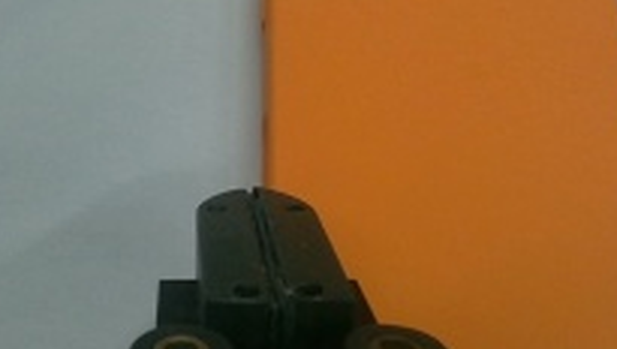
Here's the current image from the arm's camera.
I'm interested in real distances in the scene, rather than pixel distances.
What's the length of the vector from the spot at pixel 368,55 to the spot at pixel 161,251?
I'd say 5.8 cm.
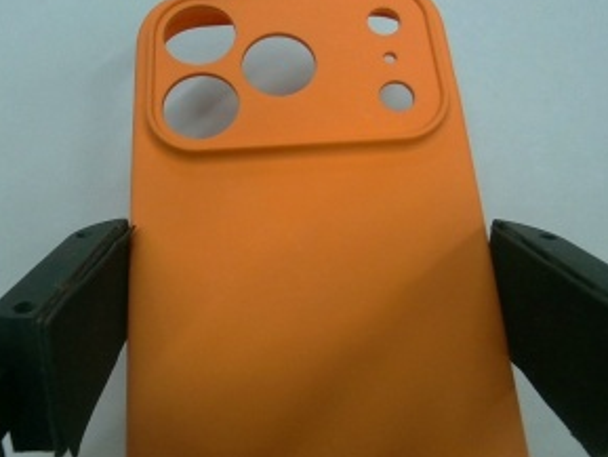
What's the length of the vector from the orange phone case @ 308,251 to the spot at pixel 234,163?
I'd say 2.2 cm.
